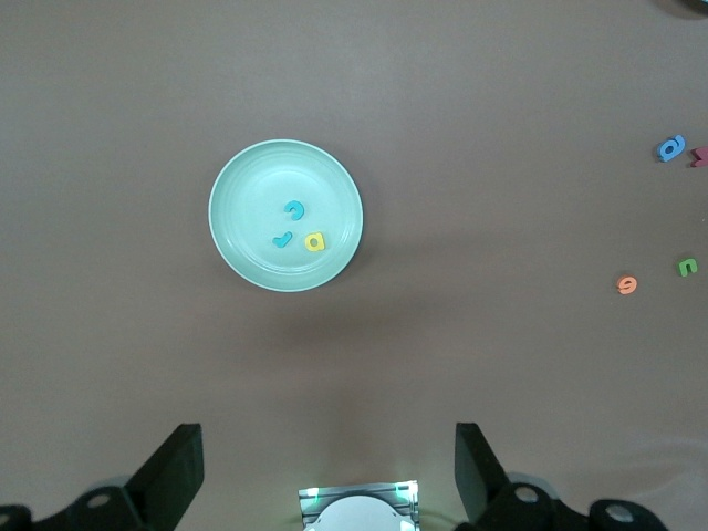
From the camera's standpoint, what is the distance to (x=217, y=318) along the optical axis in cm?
61.5

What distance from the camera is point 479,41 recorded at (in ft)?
1.72

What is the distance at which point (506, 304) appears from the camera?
2.038ft

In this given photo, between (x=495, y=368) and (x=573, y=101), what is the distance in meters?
0.39

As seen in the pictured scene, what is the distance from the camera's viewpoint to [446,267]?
1.980 ft

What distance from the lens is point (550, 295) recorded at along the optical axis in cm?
61.9

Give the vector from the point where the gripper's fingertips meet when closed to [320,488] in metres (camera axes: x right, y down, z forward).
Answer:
(-0.051, 0.296, 0.537)

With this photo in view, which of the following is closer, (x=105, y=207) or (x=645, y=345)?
(x=105, y=207)

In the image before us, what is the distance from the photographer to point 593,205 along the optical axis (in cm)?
58.5

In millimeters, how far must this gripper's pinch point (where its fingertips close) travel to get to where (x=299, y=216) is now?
431

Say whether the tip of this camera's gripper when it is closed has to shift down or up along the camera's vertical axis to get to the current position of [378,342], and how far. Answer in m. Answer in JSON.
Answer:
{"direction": "down", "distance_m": 0.043}

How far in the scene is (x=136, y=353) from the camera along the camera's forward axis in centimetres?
62.6

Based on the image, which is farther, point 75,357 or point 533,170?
point 75,357

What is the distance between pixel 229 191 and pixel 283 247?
10.0 centimetres

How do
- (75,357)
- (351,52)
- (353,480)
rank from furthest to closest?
(353,480) > (75,357) > (351,52)

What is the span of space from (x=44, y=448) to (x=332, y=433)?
0.45 m

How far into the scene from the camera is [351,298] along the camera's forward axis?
61.2 centimetres

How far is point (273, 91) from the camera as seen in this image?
535mm

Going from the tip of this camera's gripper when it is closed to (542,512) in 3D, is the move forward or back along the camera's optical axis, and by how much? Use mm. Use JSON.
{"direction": "back", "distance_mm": 67}

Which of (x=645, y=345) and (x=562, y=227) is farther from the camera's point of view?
(x=645, y=345)

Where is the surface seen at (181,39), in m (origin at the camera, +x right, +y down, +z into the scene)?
(-0.213, -0.281, 0.516)

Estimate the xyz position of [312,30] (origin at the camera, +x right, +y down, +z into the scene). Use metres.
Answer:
(-0.054, -0.291, 0.517)

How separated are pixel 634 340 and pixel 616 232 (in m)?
0.17

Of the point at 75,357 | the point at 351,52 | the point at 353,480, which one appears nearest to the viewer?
the point at 351,52

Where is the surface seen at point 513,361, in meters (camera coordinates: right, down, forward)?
(0.237, 0.137, 0.647)

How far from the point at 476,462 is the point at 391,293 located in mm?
490

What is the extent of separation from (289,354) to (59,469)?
424mm
